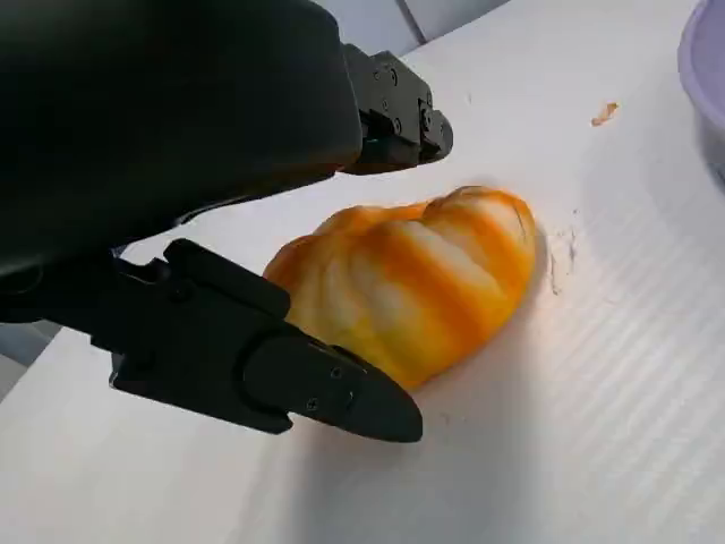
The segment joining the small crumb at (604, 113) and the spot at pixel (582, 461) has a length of 0.141 metres.
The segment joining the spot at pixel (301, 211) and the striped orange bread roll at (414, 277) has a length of 0.193 metres.
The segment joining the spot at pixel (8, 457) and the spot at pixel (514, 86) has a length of 0.410 metres.
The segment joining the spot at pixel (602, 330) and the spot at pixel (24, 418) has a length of 0.417 metres.
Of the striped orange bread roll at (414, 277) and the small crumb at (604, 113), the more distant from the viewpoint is the small crumb.
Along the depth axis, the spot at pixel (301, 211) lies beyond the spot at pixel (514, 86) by 0.056 metres.
